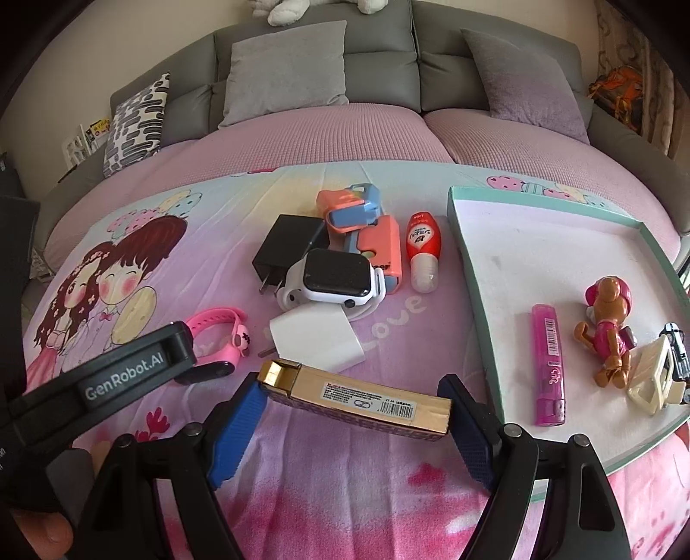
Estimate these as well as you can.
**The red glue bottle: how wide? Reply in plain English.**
It's about 0.9 in across.

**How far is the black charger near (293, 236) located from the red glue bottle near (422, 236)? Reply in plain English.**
It's about 3.7 in.

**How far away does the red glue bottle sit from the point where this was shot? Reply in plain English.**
I'd estimate 7.3 in.

